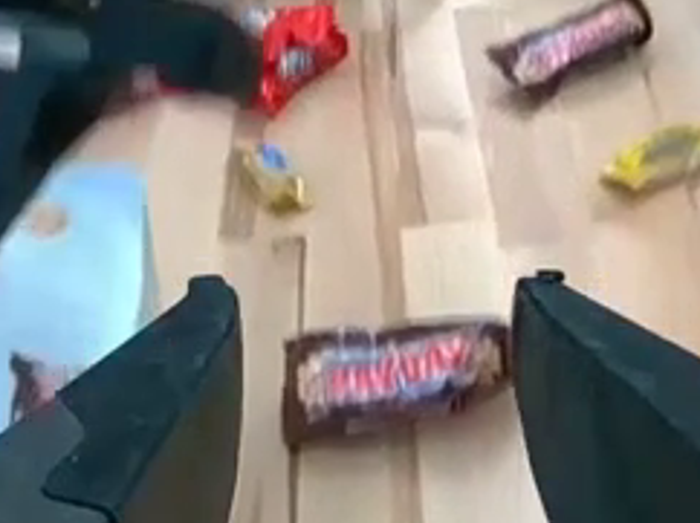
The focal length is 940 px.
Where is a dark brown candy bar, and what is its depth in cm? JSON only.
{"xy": [374, 377], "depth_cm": 33.8}
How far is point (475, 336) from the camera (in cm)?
33.3
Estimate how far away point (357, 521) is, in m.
0.320
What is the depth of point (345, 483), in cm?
33.2
